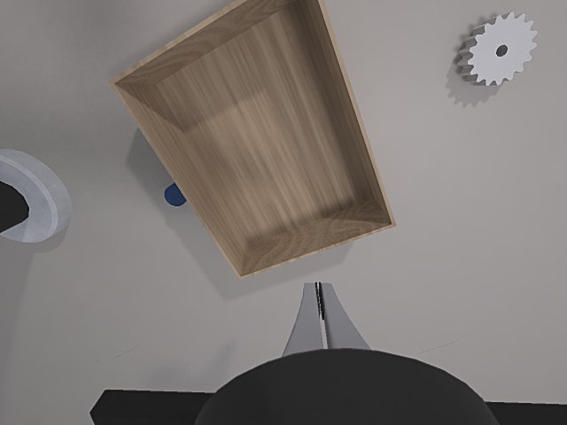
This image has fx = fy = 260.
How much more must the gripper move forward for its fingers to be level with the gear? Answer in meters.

0.116 metres

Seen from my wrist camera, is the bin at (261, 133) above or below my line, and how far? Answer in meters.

0.050 metres up

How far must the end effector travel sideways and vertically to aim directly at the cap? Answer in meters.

0.107 metres left; 0.002 metres up

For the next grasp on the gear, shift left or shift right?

right

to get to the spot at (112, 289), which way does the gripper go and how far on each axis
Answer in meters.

0.219 metres left; 0.127 metres down; 0.150 metres forward

